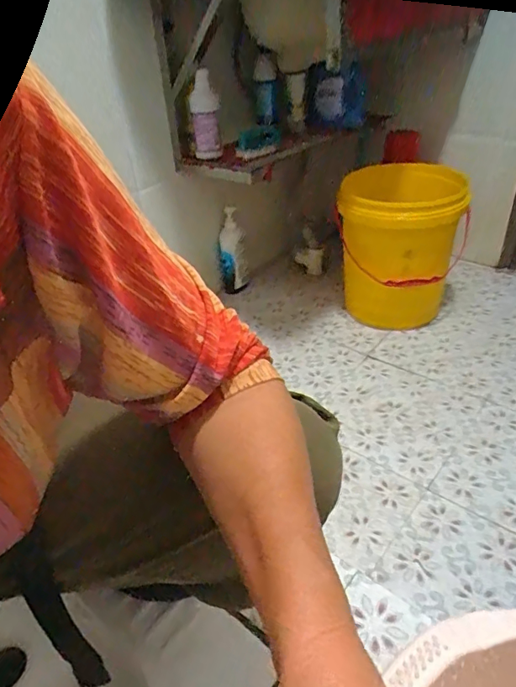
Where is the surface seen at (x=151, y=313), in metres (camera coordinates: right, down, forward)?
(-0.059, -0.017, 0.269)

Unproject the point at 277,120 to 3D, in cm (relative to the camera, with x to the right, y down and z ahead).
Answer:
(6.1, -69.4, 150.8)

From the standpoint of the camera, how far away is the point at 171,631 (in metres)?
0.60

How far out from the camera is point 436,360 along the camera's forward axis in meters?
1.22

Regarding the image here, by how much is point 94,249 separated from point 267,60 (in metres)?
1.29

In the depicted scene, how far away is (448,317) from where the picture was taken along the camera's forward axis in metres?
1.36

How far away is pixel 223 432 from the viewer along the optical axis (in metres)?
0.31

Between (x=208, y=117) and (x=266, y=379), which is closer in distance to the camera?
(x=266, y=379)

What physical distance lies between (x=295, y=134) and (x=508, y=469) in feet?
3.56

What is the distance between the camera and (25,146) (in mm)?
188

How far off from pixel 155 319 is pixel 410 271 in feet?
3.32

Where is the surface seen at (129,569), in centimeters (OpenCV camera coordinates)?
(-10.9, 19.2, 41.1)

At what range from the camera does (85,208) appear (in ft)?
0.70

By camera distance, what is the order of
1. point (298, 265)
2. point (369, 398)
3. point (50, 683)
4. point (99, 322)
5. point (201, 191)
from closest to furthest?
point (99, 322) → point (50, 683) → point (369, 398) → point (201, 191) → point (298, 265)

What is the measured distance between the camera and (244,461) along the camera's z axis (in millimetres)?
293

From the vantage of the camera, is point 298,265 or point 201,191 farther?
point 298,265

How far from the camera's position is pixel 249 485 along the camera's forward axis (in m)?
0.28

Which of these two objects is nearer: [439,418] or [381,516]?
[381,516]

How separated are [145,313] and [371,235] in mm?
985

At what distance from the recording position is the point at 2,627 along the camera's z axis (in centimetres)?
75.9

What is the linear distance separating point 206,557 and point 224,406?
15.2 cm

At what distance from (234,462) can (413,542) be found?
0.65 meters

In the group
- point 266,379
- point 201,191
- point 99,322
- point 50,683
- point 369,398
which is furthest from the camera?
point 201,191
